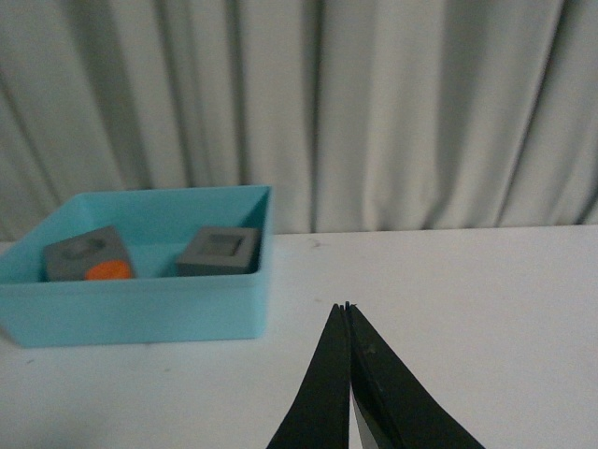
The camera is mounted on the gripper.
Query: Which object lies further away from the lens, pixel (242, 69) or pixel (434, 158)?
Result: pixel (434, 158)
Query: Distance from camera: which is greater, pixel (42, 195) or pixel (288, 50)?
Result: pixel (42, 195)
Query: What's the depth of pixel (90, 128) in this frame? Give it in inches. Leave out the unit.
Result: 21.7
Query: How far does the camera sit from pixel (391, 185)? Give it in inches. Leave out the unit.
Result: 24.1
